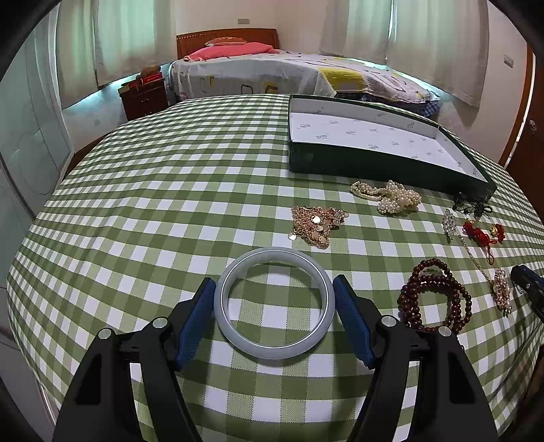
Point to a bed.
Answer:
(272, 71)

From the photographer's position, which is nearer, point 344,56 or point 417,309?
point 417,309

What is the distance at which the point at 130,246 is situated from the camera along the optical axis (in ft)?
0.491

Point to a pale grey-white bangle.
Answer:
(235,326)

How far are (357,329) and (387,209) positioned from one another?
0.449 feet

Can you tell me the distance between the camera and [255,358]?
101mm

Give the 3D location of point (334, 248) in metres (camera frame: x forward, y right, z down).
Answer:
(0.152, 0.045, 0.016)

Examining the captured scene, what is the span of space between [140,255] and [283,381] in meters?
0.140

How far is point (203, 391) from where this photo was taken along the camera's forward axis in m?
0.085

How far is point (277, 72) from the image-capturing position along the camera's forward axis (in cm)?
61.2

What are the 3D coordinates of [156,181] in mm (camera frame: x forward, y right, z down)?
(209, -137, -53)

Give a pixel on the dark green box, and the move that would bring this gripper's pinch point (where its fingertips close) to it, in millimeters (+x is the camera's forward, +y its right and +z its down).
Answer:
(374,165), offset (63, 104, -99)

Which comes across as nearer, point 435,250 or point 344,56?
point 435,250

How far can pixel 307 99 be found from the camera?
32.5 centimetres

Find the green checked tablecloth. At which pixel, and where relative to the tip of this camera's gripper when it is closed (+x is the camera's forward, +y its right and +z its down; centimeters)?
(153, 221), offset (3.8, -11.1, -4.0)

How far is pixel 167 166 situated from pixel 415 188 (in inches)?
12.08

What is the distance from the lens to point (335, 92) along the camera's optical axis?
520 millimetres

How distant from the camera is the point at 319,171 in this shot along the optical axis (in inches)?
8.22

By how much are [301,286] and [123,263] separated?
0.143 m

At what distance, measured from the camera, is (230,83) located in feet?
2.830

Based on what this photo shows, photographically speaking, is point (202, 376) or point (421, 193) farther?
point (421, 193)
